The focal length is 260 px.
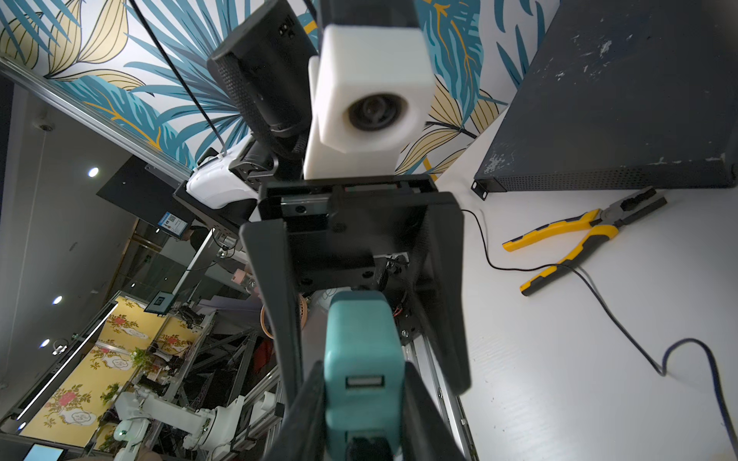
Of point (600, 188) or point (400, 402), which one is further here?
point (600, 188)

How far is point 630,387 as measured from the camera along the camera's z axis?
23.9 cm

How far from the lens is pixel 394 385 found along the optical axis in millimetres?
77

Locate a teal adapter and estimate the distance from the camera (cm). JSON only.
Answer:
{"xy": [361, 359], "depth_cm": 7.9}

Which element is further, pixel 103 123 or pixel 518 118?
pixel 103 123

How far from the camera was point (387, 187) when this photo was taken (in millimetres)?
142

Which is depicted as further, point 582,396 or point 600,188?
point 600,188

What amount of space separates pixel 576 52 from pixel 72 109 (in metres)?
1.094

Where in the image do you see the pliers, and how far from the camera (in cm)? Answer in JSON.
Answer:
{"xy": [599, 234], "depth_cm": 30.5}

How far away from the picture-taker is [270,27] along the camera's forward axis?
0.144m

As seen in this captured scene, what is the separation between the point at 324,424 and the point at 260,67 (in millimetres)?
167

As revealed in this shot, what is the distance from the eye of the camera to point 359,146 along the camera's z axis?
0.092 m

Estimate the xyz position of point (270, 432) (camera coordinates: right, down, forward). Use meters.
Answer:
(-0.282, 0.586, 0.791)

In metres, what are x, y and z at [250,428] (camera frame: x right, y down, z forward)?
(-0.348, 0.582, 0.800)

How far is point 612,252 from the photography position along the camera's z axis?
0.984ft

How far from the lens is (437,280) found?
12.3 cm

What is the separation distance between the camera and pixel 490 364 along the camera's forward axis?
34.8 centimetres

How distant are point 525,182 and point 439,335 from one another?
1.262 feet

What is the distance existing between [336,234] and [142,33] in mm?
738
